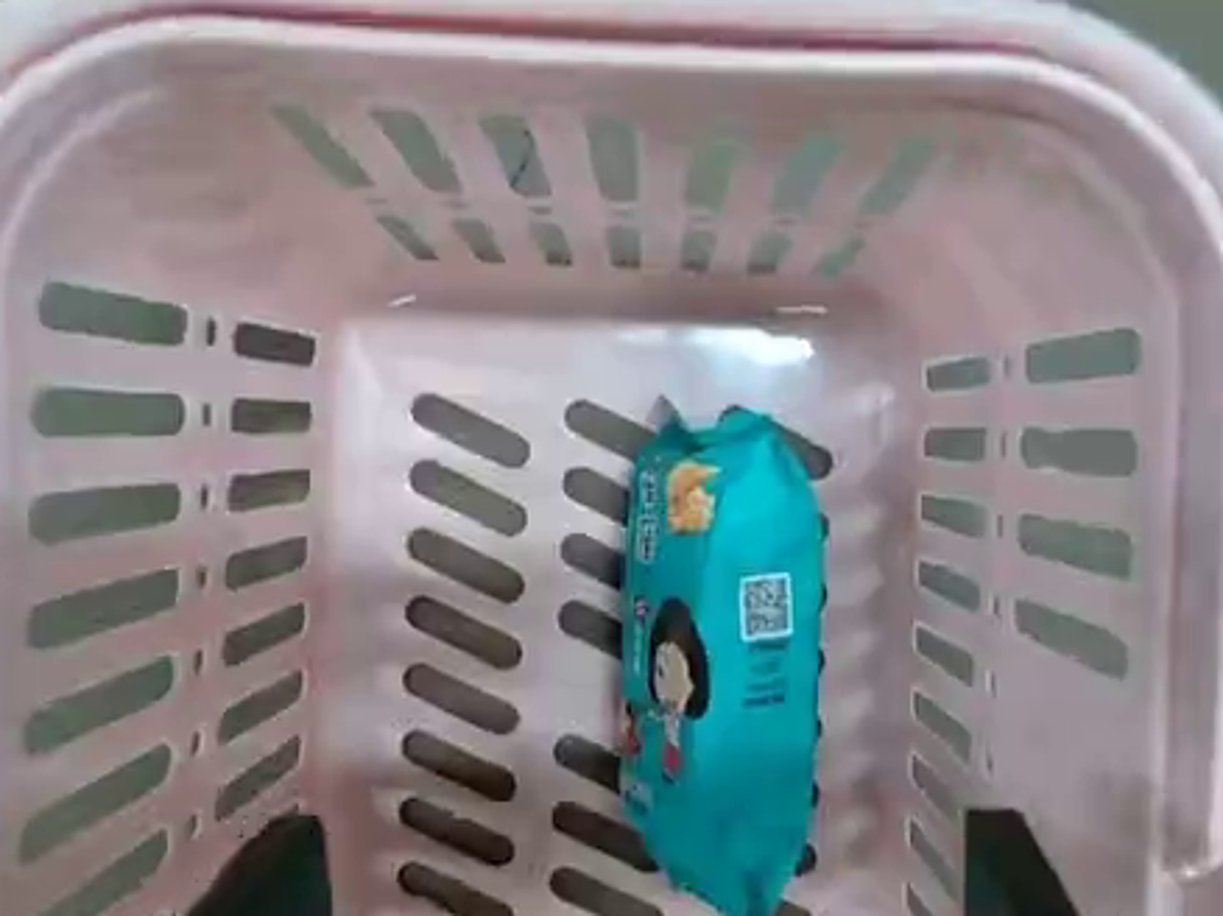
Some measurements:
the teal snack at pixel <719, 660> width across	4.9 centimeters
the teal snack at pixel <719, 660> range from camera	24.6 centimeters
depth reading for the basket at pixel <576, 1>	14.1 centimeters
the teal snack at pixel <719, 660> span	11.3 centimeters
